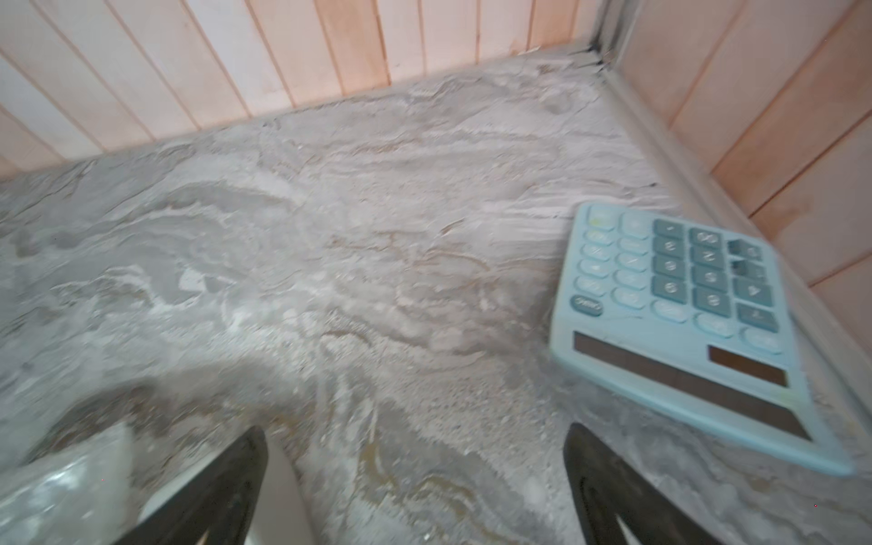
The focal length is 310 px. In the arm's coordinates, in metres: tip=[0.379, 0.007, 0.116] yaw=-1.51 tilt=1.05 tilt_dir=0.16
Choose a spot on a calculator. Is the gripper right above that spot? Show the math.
Calculator: pixel (670, 320)
Spot straight below the gripper: (450, 460)
Gap right in the picture: about 0.134 m
Gap up in the picture: about 0.064 m
Picture right, in the arm's axes = (cos(yaw), sin(yaw)) = (cos(-1.51), sin(-1.51)) = (0.061, -0.998)
Picture up, in the arm's axes = (-sin(yaw), cos(yaw)) = (0.998, 0.061)
Move = gap right * picture right + gap up * picture up = 0.134 * (0.061, -0.998) + 0.064 * (0.998, 0.061) = (0.072, -0.130) m
Goal = tip + move = (0.379, 0.007) + (0.072, -0.130) = (0.451, -0.123) m
Length of the move = sqrt(0.072^2 + (-0.130)^2) = 0.149 m
Lined up (within 0.02 m)? 0.149 >= 0.02, so no
